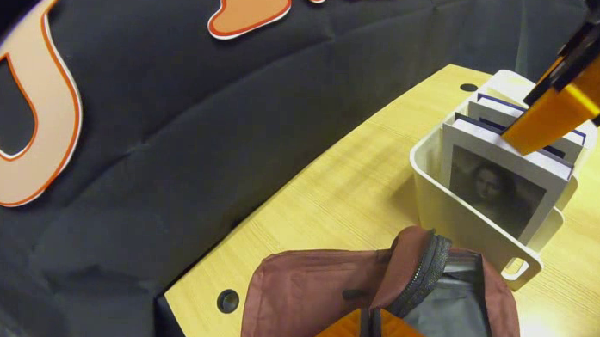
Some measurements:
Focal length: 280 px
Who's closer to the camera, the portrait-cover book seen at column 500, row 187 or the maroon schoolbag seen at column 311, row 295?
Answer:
The portrait-cover book
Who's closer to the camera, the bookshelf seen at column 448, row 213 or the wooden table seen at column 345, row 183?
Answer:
The bookshelf
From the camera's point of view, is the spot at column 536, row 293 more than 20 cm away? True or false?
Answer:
True
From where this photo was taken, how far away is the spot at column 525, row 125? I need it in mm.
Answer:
Around 200 mm
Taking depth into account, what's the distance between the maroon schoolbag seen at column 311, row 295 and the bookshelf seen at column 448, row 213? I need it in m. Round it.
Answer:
Around 0.24 m
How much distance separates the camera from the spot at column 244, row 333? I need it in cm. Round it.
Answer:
Around 33 cm
